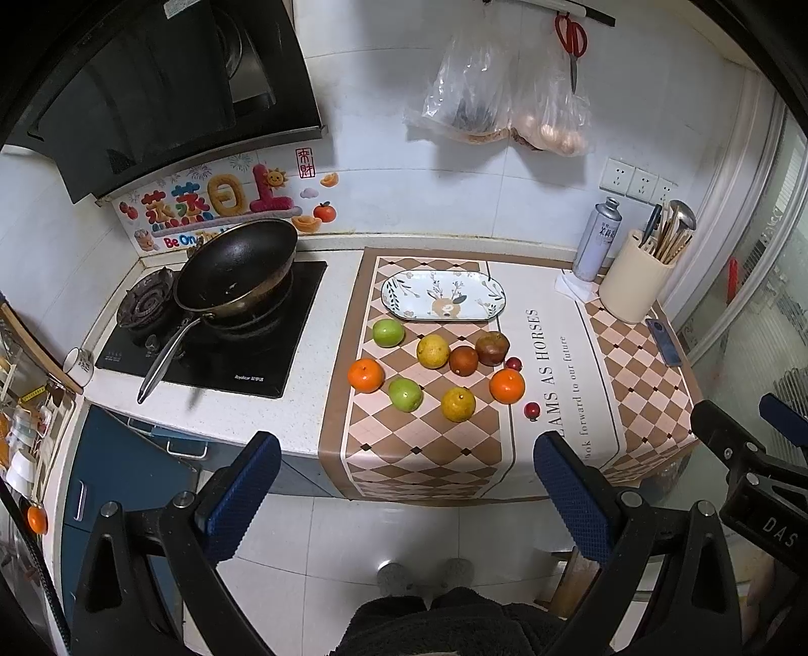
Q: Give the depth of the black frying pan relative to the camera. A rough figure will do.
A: 68 cm
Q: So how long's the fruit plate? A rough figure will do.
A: 28 cm
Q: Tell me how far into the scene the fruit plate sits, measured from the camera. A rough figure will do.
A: 69 cm
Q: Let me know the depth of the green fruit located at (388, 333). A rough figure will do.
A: 59 cm
